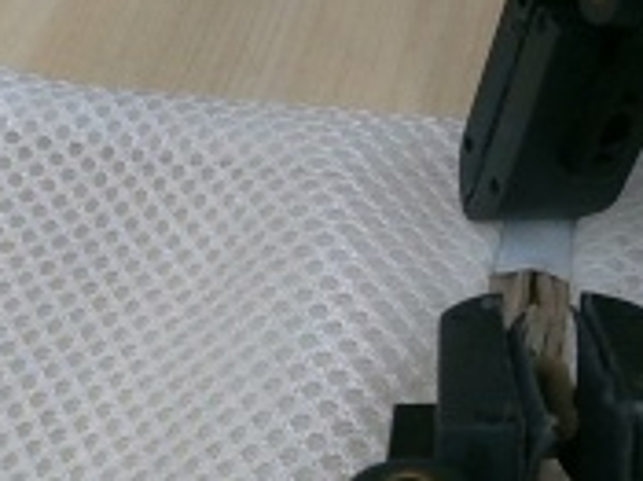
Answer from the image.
For the log: distance between the point at <181, 409> and the point at <64, 89>, in mm? Tell me briefly.

It comes to 72mm.

In this picture, how far from the camera is the point at <240, 148>, in mm? Tell me briefly.

About 156mm.

Where along the depth axis is the point at <64, 89>, counting from the camera, in mm? Tell me briefly.

Its depth is about 170mm.

The point at <266, 229> is how far from the camera, in mm? Tell me briefly.

145mm, roughly.

